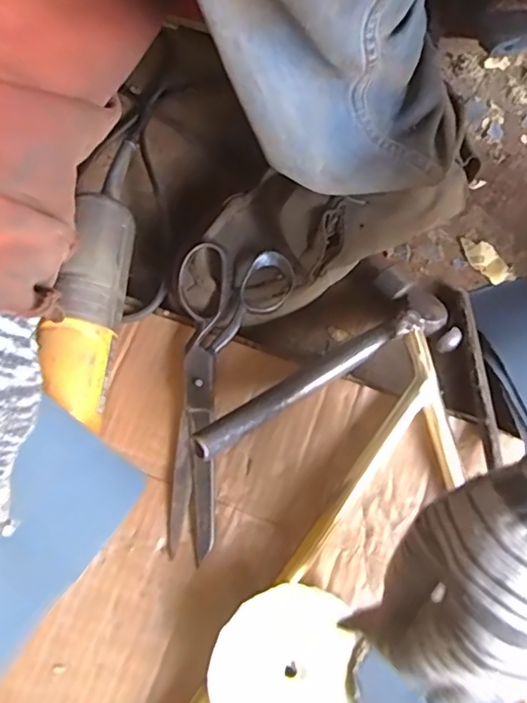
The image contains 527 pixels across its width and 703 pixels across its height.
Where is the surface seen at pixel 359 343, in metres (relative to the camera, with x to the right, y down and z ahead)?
(0.076, -0.006, 0.444)

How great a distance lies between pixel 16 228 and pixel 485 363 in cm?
35.4

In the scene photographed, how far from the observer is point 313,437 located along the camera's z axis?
43.1 cm

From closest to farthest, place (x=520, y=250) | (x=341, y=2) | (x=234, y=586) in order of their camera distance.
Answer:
(x=341, y=2) → (x=234, y=586) → (x=520, y=250)

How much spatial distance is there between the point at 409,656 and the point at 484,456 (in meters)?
0.183

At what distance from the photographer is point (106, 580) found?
16.01 inches

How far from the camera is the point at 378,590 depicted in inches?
15.87

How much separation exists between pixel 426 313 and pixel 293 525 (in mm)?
204

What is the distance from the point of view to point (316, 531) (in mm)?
402

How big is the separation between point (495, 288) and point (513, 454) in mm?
161

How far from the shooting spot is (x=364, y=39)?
0.893ft

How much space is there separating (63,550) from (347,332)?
284mm

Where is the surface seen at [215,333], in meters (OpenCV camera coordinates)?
(-0.037, -0.014, 0.442)

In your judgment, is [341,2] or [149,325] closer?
[341,2]

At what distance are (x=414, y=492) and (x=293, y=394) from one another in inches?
4.60

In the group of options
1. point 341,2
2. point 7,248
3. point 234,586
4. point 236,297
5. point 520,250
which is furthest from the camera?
point 520,250

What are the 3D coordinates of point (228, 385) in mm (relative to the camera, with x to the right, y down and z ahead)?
(-27, 26, 438)

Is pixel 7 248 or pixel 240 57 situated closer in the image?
pixel 240 57

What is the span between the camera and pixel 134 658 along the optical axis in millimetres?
389

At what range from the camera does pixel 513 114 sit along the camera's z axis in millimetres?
560

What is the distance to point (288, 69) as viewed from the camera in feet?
0.956

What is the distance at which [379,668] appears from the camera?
37.8 cm
